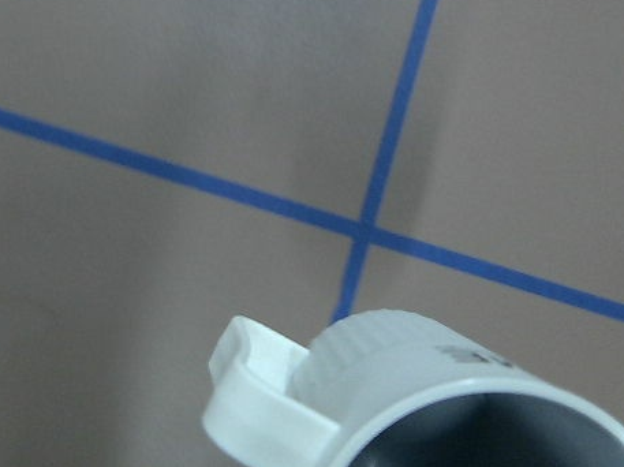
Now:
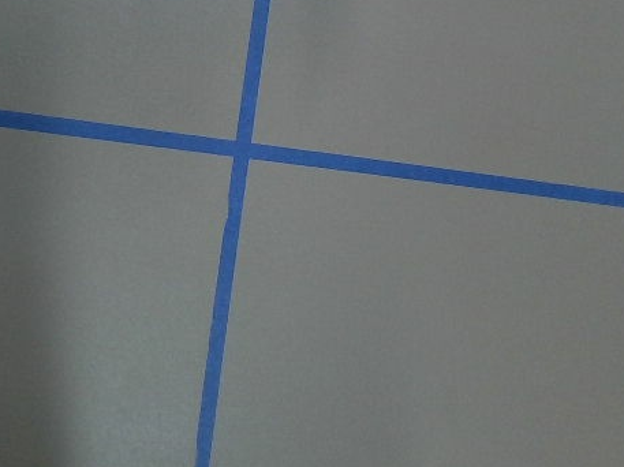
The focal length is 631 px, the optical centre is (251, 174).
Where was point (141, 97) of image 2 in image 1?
[267, 158]
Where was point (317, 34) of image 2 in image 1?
[461, 120]
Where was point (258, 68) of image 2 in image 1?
[394, 147]
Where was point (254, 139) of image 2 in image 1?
[377, 224]
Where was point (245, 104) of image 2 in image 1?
[374, 182]
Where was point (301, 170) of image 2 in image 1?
[424, 262]
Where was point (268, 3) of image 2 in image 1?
[413, 80]
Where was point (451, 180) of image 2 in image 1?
[588, 301]
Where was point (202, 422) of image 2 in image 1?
out of view
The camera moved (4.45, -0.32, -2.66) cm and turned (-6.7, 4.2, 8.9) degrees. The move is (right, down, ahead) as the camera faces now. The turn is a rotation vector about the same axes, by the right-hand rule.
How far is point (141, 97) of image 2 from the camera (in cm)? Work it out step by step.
In image 1: (267, 158)
Lens distortion: small
Corrected for the turn = (267, 158) rotated by (6.7, -4.2, -8.9) degrees = (212, 85)
Shift in x = 212 - 141 = 71 px
Pixels from centre = 212 - 251 = -39 px
Depth = (focal length · move right - pixels from centre · move ahead) / shift = (631 · 4.45 - (-39) · (-2.66)) / 71 = (2807.95 - 103.74) / 71 = 2704.21 / 71 = 38.1 cm
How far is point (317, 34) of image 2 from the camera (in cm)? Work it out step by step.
In image 1: (461, 120)
Lens distortion: small
Corrected for the turn = (461, 120) rotated by (6.7, -4.2, -8.9) degrees = (398, 18)
Shift in x = 398 - 317 = 81 px
Pixels from centre = 398 - 251 = 147 px
Depth = (focal length · move right - pixels from centre · move ahead) / shift = (631 · 4.45 - 147 · (-2.66)) / 81 = (2807.95 - (-391.02)) / 81 = 3198.97 / 81 = 39.5 cm
